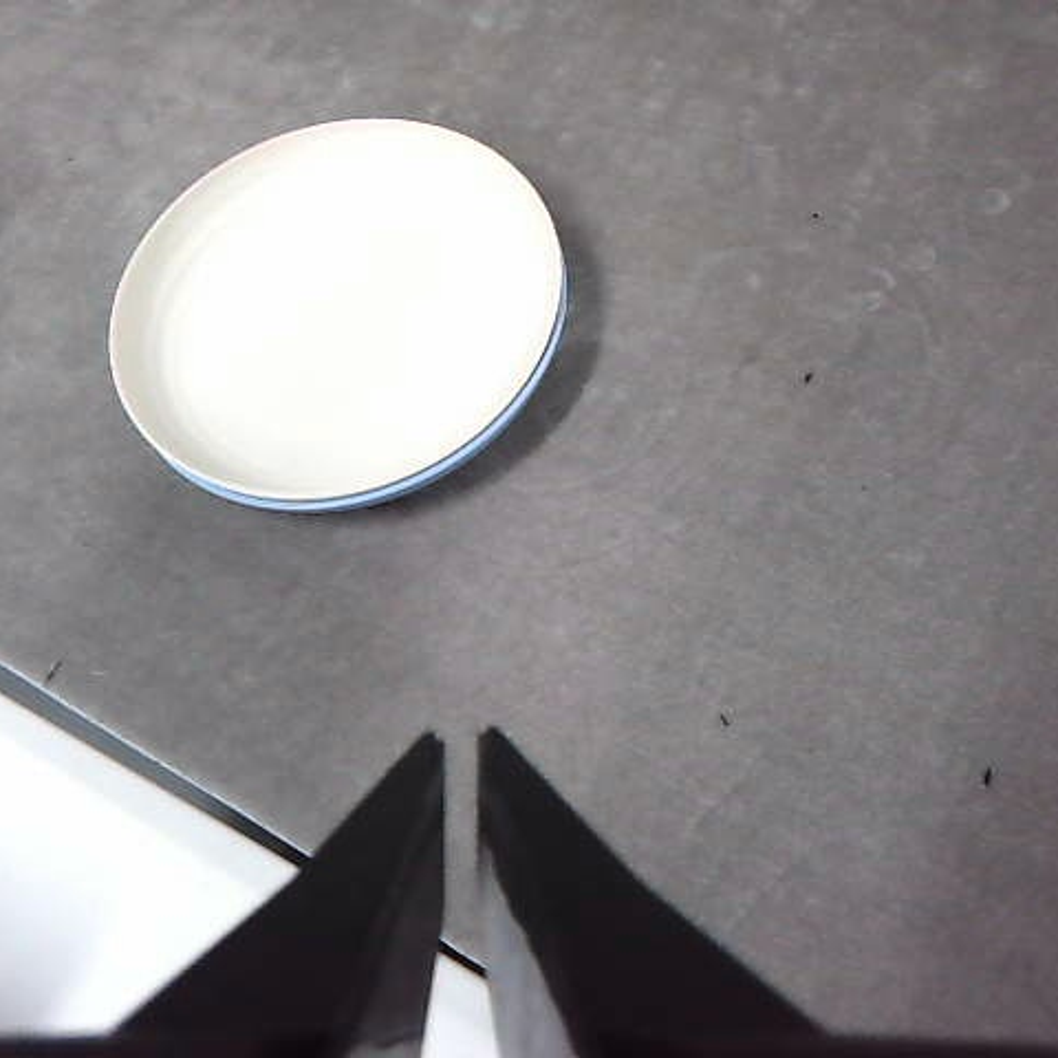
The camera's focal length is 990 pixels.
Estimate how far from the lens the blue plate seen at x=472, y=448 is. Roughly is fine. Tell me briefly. The depth is 396 mm.
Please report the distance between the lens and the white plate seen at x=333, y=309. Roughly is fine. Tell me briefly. 461 mm.
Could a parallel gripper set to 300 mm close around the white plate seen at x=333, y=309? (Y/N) Y.
